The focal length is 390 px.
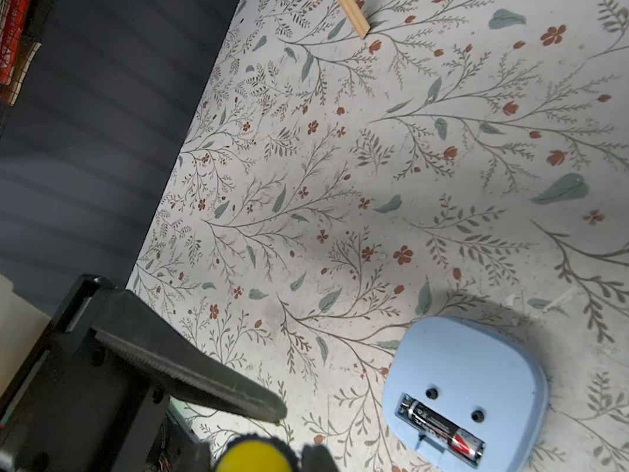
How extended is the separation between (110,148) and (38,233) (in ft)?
0.58

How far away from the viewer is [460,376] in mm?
279

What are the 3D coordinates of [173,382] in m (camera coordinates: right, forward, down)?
(-0.059, 0.155, 0.057)

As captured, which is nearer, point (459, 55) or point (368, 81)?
point (459, 55)

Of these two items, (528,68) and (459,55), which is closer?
(528,68)

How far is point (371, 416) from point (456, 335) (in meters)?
0.11

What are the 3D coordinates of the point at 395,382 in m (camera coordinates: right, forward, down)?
(0.058, 0.304, 0.102)

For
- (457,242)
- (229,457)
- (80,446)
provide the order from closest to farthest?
1. (229,457)
2. (80,446)
3. (457,242)

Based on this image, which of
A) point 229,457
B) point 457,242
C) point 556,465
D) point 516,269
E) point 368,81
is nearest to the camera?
point 229,457

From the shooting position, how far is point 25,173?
55.8 cm

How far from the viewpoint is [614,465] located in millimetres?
258

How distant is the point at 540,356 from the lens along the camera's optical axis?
0.966ft

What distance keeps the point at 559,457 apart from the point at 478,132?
236mm

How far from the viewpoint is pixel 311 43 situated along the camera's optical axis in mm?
542

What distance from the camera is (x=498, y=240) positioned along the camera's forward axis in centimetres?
33.1

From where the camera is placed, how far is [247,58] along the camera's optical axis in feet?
2.08

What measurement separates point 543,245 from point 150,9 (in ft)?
2.15

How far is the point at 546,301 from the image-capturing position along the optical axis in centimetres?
30.1

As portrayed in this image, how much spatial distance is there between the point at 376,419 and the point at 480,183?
205 millimetres

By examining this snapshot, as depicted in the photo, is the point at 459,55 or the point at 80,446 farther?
the point at 459,55

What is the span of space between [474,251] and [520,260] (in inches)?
1.29

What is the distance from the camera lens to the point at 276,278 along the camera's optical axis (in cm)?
45.8

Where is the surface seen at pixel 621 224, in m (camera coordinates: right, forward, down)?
(0.198, 0.291, -0.007)
